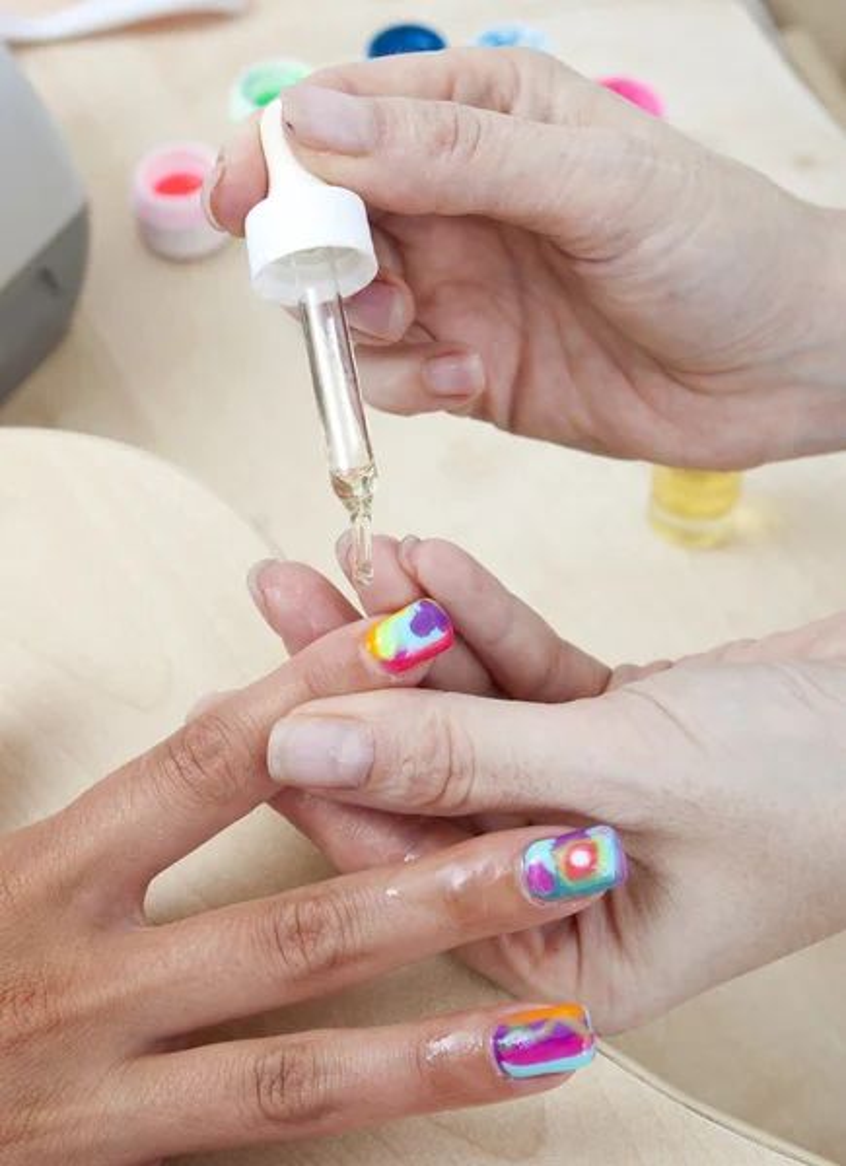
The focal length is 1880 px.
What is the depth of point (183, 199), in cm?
44.2
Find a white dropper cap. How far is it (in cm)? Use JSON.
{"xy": [304, 228], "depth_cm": 30.1}
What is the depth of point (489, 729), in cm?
29.9
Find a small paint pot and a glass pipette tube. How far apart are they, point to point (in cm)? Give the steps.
Small paint pot: at (176, 201), depth ≈ 44.0 cm
Glass pipette tube: at (341, 407), depth ≈ 32.3 cm
Difference in the image plane ≈ 7.4 cm
Depth difference = 44.0 - 32.3 = 11.7 cm
Total distance = sqrt(difference in the image plane^2 + depth difference^2) = sqrt(7.4^2 + 11.7^2) = 13.8 cm
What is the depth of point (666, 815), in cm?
30.0
